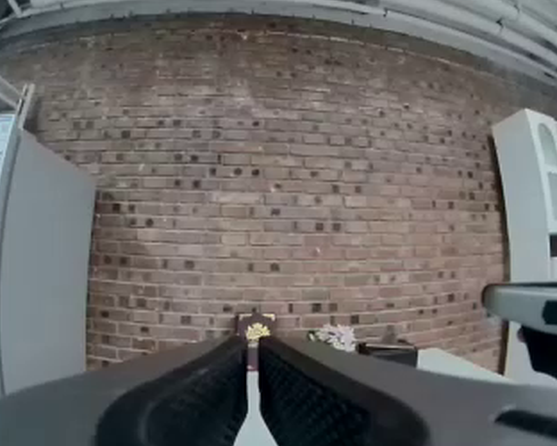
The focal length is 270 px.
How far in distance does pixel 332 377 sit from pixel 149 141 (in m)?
1.29

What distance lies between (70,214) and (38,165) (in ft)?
0.83

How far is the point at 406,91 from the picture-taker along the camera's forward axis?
136.4cm

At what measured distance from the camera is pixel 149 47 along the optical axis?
1185mm

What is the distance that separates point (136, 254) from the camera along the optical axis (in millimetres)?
1067

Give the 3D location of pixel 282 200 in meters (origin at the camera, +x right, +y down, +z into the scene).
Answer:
(0.021, -0.098, 1.187)

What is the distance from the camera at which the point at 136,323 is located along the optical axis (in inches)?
40.67

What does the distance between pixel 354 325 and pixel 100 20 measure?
2206 mm

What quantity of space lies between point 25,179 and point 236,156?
2.725ft

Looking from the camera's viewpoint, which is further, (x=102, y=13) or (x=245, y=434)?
(x=102, y=13)

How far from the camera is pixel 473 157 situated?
4.529ft

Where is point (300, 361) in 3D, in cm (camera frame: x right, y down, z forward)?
(0.8, 4.6, 8.5)

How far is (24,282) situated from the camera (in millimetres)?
577

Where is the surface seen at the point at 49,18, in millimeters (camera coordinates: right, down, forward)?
(-1509, -1361, 1114)

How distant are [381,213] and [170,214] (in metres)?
0.96

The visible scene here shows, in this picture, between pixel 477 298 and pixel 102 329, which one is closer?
pixel 102 329

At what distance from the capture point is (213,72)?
1.21 meters

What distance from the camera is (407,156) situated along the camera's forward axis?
130.9cm

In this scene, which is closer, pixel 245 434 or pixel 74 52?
pixel 245 434

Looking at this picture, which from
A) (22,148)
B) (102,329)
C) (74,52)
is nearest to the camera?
(22,148)

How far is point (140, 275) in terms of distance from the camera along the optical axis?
1059mm

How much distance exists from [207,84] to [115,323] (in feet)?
3.98

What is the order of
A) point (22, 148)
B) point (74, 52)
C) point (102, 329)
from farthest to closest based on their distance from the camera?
1. point (74, 52)
2. point (102, 329)
3. point (22, 148)
